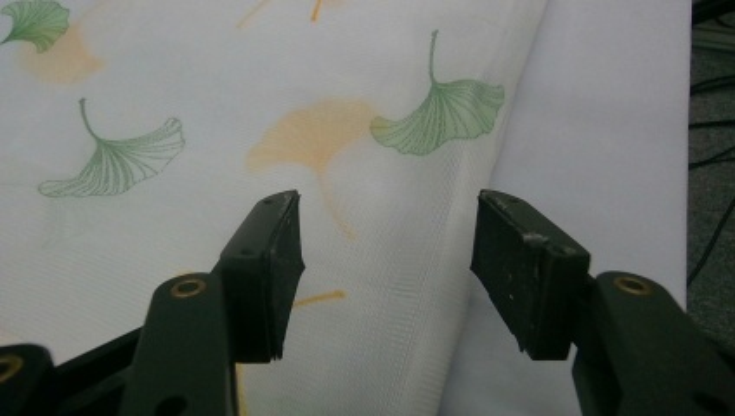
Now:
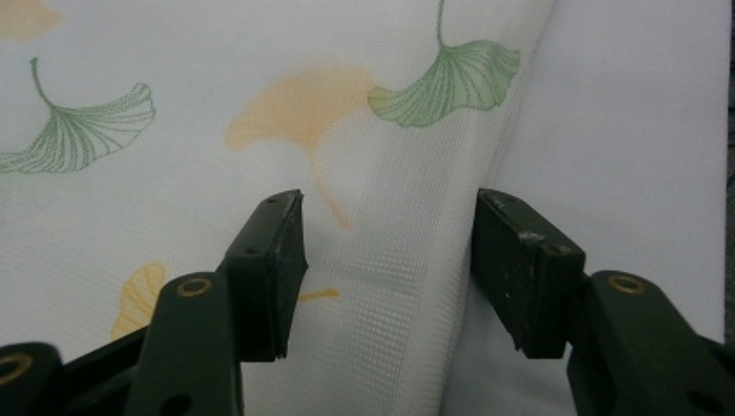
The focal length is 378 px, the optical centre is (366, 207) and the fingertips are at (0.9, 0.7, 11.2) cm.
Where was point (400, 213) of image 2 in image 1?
[398, 226]
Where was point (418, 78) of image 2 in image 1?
[414, 110]
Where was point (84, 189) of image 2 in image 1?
[126, 210]
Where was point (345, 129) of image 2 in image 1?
[350, 154]
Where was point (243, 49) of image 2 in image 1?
[261, 86]
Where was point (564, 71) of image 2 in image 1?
[543, 99]
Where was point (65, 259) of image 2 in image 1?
[110, 270]
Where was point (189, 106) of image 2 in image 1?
[215, 137]
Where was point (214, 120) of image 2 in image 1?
[236, 148]
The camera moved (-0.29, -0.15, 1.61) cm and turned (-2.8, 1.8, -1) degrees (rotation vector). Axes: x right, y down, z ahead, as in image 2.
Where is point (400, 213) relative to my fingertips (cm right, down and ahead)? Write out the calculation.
In image 1: (398, 226)
Lens distortion: small
With the camera's turn undone = (398, 226) rotated by (2.8, -1.8, 1) degrees = (386, 208)
Parallax in x = 386 − 400 = -14 px
Pixels from centre = 386 − 366 = 20 px
Depth = (focal length × move right − pixels from centre × move ahead) / parallax = (378 × (-0.29) − 20 × 1.61) / (-14) = (-109.62 − 32.2) / (-14) = -141.82 / (-14) = 10.1 cm
Right of the camera = (x − centre x) × depth / focal length = (400 − 366) × 10.1 / 378 = 0.9 cm
Down from the camera = (y − centre y) × depth / focal length = (213 − 207) × 10.1 / 378 = 0.2 cm
From the fingertips = (right, down, depth) − fingertips = (0.9, 0.2, 10.1) − (0.9, 0.7, 11.2) = (0.0, -0.5, -1.1) cm
Would closing now pinch that exact spot? yes
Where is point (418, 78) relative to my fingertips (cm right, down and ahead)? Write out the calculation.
In image 1: (414, 110)
Lens distortion: small
With the camera's turn undone = (414, 110) rotated by (2.8, -1.8, 1) degrees = (404, 91)
Parallax in x = 404 − 418 = -14 px
Pixels from centre = 404 − 366 = 38 px
Depth = (focal length × move right − pixels from centre × move ahead) / parallax = (378 × (-0.29) − 38 × 1.61) / (-14) = (-109.62 − 61.18) / (-14) = -170.8 / (-14) = 12.2 cm
Right of the camera = (x − centre x) × depth / focal length = (418 − 366) × 12.2 / 378 = 1.7 cm
Down from the camera = (y − centre y) × depth / focal length = (78 − 207) × 12.2 / 378 = -4.2 cm
From the fingertips = (right, down, depth) − fingertips = (1.7, -4.2, 12.2) − (0.9, 0.7, 11.2) = (0.8, -4.9, 1.0) cm
Would closing now pinch that exact spot? no
